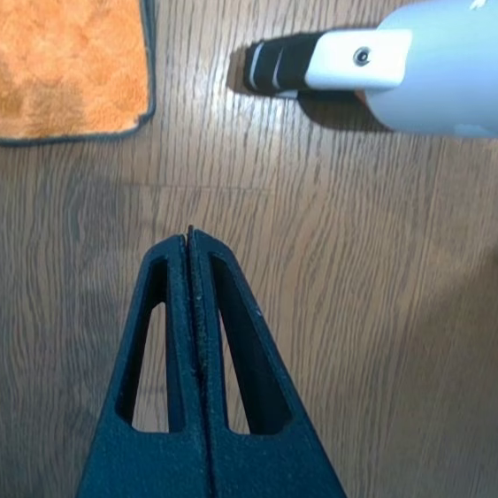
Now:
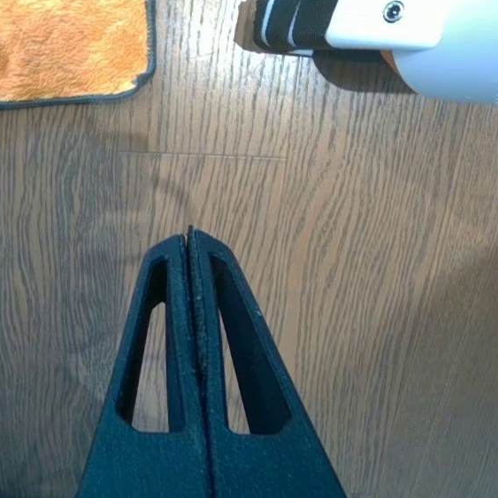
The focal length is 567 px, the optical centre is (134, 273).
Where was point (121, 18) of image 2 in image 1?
[125, 65]
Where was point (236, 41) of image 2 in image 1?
[228, 85]
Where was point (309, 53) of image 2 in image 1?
[293, 96]
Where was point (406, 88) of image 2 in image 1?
[381, 126]
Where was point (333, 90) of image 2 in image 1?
[317, 129]
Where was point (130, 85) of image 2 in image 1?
[132, 124]
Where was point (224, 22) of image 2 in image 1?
[217, 69]
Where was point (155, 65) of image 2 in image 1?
[155, 107]
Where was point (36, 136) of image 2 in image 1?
[46, 171]
